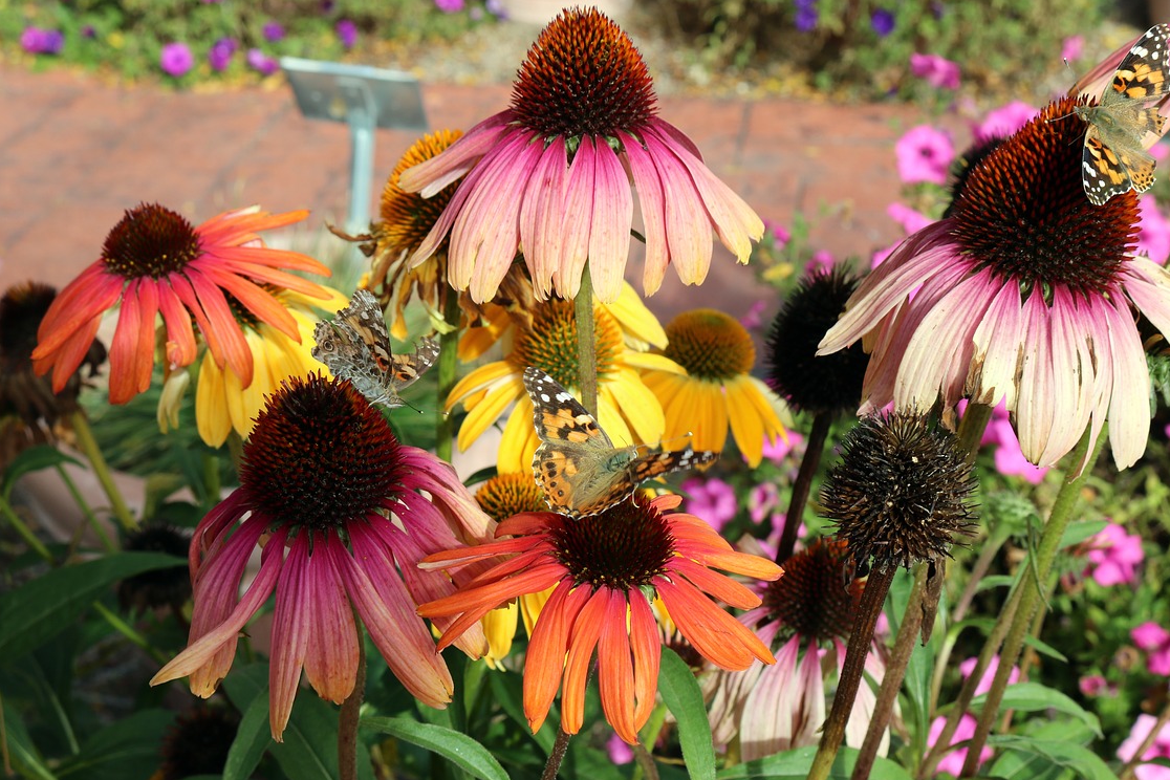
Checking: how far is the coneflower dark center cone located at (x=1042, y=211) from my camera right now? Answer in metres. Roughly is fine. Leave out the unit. 0.36
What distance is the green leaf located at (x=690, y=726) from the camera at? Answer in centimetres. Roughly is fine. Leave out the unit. 36
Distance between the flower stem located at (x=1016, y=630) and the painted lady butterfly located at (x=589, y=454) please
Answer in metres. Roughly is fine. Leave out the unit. 0.12
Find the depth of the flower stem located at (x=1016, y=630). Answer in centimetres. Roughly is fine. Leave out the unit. 41
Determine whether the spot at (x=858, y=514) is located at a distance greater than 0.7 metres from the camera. No.
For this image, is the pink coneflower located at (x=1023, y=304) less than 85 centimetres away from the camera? Yes.
